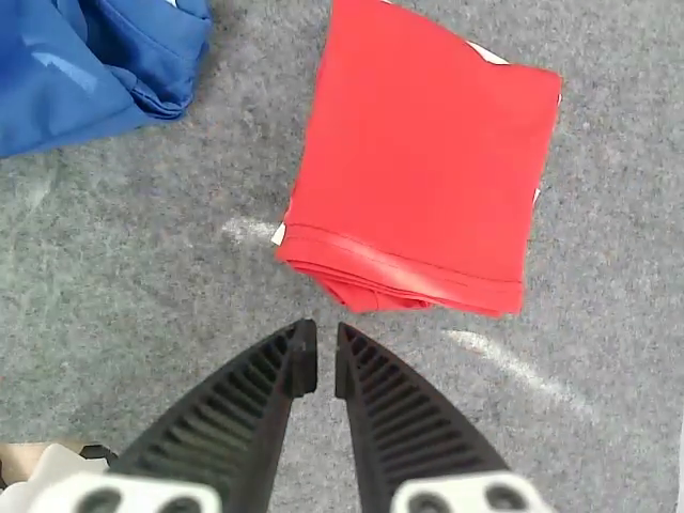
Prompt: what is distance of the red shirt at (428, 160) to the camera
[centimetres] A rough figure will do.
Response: around 26 cm

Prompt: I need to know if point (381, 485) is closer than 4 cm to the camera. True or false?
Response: false

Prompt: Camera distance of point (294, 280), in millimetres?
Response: around 294 mm

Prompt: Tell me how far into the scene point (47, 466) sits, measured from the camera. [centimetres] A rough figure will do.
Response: around 22 cm

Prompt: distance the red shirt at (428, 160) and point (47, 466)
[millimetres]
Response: around 237 mm

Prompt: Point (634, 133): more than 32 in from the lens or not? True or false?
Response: false

